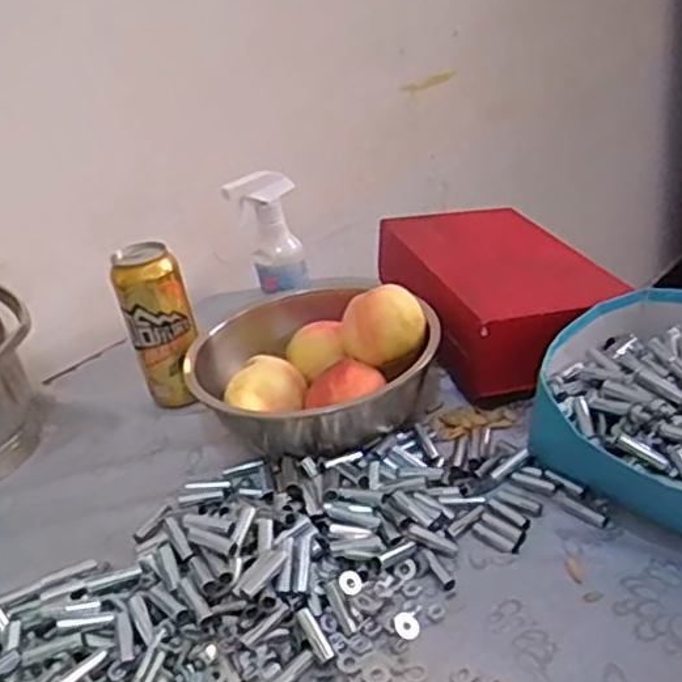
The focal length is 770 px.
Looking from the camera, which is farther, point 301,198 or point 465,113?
point 465,113

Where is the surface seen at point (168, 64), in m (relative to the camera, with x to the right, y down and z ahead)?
(-0.218, -0.353, 1.021)

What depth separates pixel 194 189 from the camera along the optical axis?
1.059m

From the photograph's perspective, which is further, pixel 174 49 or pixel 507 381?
pixel 174 49

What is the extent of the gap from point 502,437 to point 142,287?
0.378m

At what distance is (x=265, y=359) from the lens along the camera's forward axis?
75.4 centimetres

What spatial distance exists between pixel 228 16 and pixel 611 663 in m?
0.932

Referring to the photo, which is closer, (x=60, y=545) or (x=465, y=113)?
(x=60, y=545)

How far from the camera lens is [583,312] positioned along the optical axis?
0.717 meters

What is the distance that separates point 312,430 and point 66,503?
0.790ft

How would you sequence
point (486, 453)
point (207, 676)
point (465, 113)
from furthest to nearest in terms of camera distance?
point (465, 113), point (486, 453), point (207, 676)

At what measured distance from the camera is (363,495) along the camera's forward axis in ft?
2.036

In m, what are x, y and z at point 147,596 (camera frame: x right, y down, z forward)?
(-0.135, 0.180, 0.566)

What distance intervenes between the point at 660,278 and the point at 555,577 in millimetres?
1951

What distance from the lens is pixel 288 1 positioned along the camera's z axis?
1127mm

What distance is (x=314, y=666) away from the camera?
0.528 m

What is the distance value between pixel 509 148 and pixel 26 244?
1.379m

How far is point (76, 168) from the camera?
0.950 meters

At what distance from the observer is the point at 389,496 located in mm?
619

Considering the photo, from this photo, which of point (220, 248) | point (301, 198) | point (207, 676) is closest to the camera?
point (207, 676)

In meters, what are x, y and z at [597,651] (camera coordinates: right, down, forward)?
(0.171, 0.208, 0.501)

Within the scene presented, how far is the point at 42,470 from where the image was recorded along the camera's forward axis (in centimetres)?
78.7

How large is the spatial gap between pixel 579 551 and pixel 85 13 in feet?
2.635
